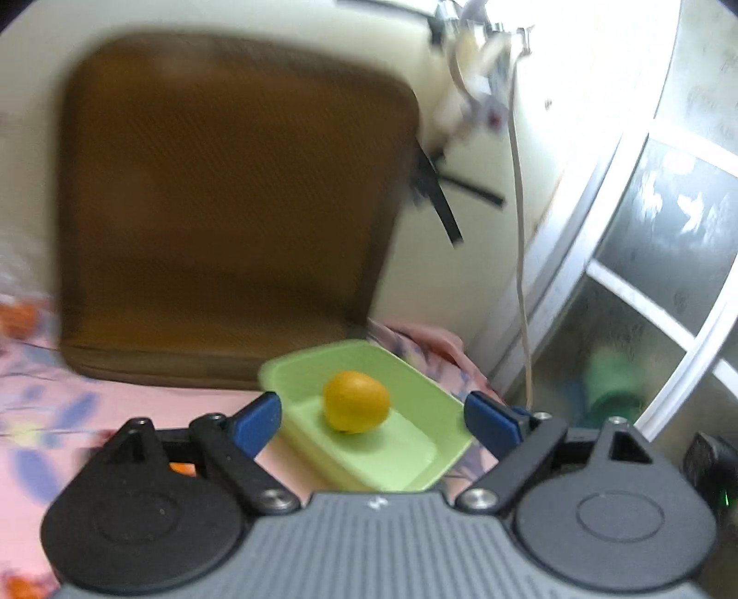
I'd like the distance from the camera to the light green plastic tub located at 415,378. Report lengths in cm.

39 cm

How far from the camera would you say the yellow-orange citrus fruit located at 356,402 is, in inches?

12 in

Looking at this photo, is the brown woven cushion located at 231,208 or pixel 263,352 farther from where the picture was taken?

Pixel 263,352

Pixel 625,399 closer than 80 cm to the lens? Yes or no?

Yes

